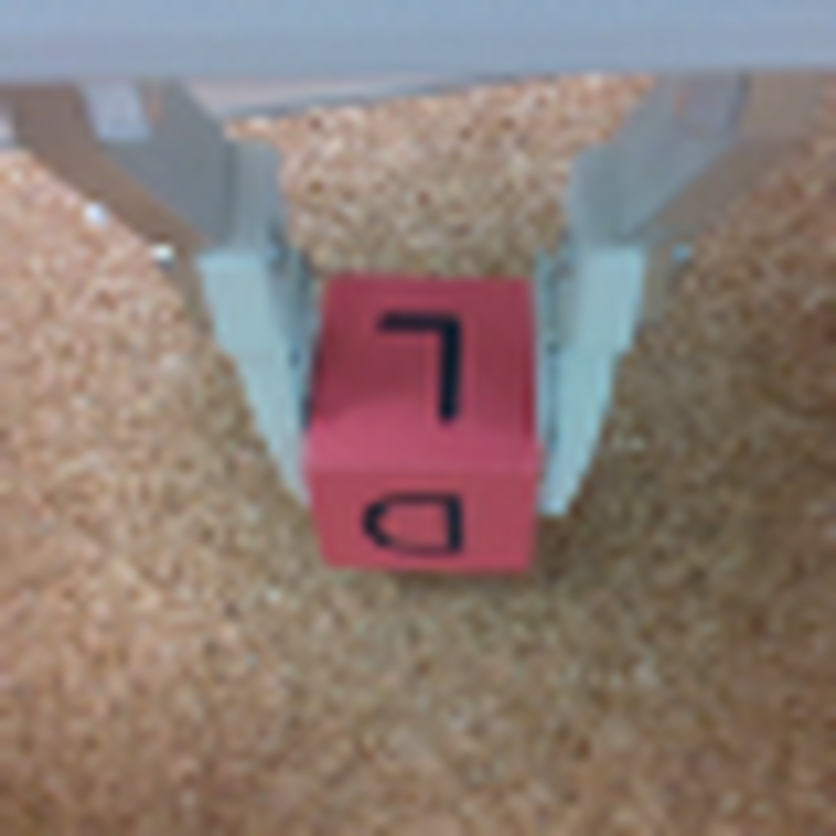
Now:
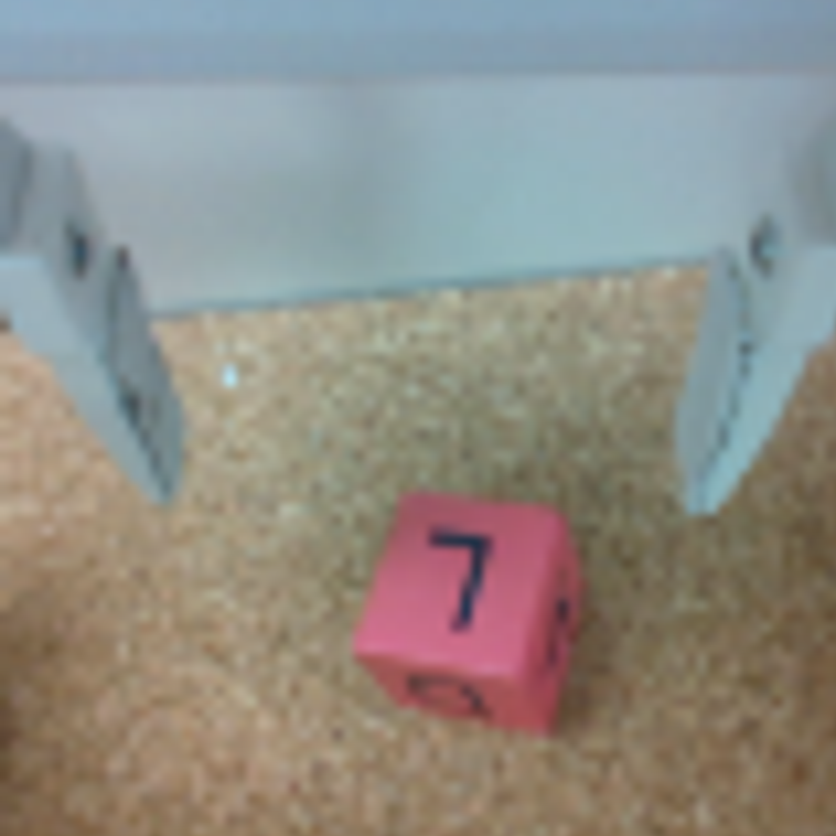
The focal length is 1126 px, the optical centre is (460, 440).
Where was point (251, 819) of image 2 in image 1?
[135, 710]
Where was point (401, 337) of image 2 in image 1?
[293, 163]
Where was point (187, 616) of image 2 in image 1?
[55, 484]
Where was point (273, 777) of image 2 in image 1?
[159, 660]
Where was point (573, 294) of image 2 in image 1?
[488, 108]
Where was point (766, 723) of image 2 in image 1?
[714, 571]
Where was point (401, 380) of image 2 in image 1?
[295, 211]
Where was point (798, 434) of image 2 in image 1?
[747, 249]
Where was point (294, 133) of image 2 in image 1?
out of view
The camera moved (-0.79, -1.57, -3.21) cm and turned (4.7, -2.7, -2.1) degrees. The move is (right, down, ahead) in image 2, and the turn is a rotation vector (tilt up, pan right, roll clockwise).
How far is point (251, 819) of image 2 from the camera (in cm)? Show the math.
Match in image 1: (135, 710)
Lens distortion: small
With the camera's turn undone = (135, 710) rotated by (-4.7, 2.7, 2.1) degrees = (174, 794)
Parallax in x = 174 - 251 = -77 px
Pixels from centre = 174 - 460 = -286 px
Depth = (focal length * move right - pixels from centre * move ahead) / parallax = (1126 * (-0.79) - (-286) * (-3.21)) / (-77) = (-889.54 - 918.06) / (-77) = -1807.6 / (-77) = 23.5 cm
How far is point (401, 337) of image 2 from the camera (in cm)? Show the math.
Match in image 1: (293, 163)
Lens distortion: small
With the camera's turn undone = (293, 163) rotated by (-4.7, 2.7, 2.1) degrees = (358, 256)
Parallax in y = 256 - 337 = -81 px
Pixels from centre = 256 - 440 = -184 px
Depth = (focal length * move down - pixels from centre * move ahead) / parallax = (1126 * (-1.57) - (-184) * (-3.21)) / (-81) = (-1767.82 - 590.64) / (-81) = -2358.46 / (-81) = 29.1 cm
